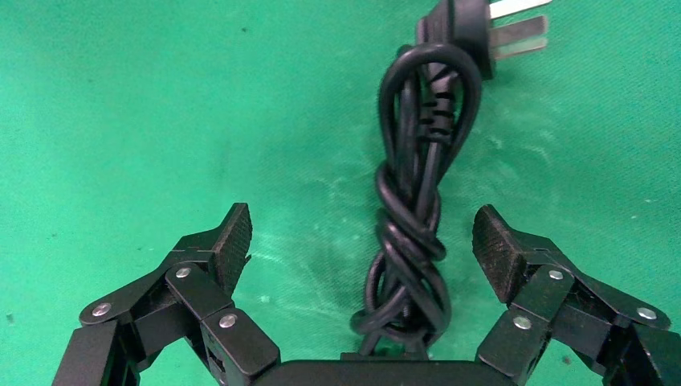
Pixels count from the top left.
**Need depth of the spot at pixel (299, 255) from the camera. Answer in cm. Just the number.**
16

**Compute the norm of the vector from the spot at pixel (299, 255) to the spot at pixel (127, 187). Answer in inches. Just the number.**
4

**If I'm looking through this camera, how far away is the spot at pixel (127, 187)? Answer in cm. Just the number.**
18

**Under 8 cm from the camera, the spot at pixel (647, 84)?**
no

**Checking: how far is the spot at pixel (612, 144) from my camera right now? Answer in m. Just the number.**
0.13

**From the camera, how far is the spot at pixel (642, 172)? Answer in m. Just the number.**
0.13

